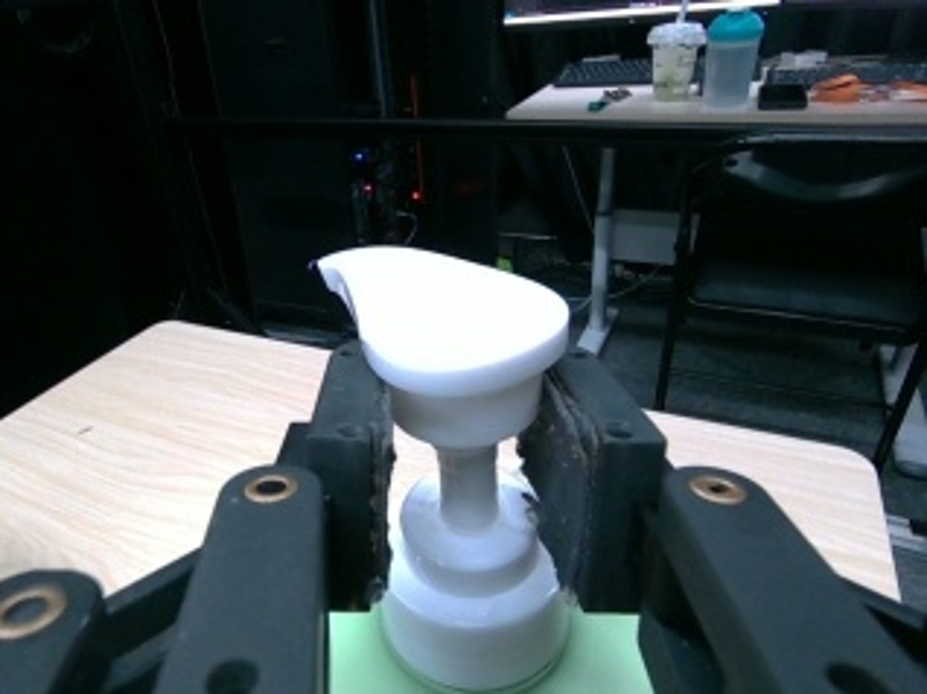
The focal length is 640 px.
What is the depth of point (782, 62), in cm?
139.6
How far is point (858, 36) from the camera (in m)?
1.432
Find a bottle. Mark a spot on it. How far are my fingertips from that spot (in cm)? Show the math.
Where the fingertips would meet: at (454, 386), depth: about 11.2 cm
Bottle: at (738, 30), depth: about 106.3 cm
Ahead = object depth - fingertip depth = 106.3 - 11.2 = 95.1 cm
Right of the fingertips: about 55.7 cm
Down from the fingertips: about -54.5 cm
Straight-line distance = sqrt(ahead^2 + right^2 + down^2) = sqrt(95.1^2 + 55.7^2 + (-54.5)^2) = 123.0 cm
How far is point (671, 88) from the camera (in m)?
1.204
